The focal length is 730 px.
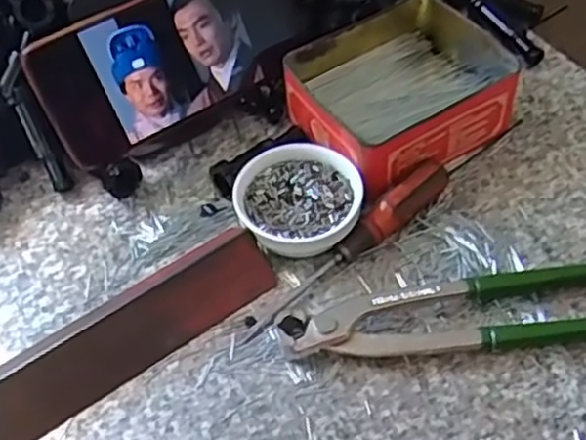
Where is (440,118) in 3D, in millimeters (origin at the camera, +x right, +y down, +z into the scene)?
(88, -60, 434)

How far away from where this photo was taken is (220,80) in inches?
18.39

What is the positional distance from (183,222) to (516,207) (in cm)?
20.1

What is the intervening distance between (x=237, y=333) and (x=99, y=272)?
0.094 metres

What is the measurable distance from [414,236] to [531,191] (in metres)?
0.082

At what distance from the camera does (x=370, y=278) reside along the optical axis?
1.349 ft

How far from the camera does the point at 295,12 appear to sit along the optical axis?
0.484 meters

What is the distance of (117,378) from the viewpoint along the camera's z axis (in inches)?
14.93

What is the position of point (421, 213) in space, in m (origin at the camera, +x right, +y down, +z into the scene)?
(0.077, -0.004, 0.434)

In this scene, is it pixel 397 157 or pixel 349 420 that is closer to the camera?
pixel 349 420

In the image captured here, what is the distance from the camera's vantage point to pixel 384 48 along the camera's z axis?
510mm

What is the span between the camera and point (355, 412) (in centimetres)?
36.0

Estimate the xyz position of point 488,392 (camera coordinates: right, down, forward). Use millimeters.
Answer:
(99, 87, 363)

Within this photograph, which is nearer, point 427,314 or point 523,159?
point 427,314

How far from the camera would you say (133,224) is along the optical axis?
44.7cm

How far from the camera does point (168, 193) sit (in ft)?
1.515

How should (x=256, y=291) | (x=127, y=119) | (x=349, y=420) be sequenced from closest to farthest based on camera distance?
1. (x=349, y=420)
2. (x=256, y=291)
3. (x=127, y=119)

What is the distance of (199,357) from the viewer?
0.386m

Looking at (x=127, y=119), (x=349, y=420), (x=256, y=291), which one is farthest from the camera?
(x=127, y=119)

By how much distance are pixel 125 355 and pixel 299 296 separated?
0.097 metres

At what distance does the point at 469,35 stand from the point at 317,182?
5.84 inches

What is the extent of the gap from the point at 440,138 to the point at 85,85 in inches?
8.35

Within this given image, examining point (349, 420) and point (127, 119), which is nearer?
point (349, 420)
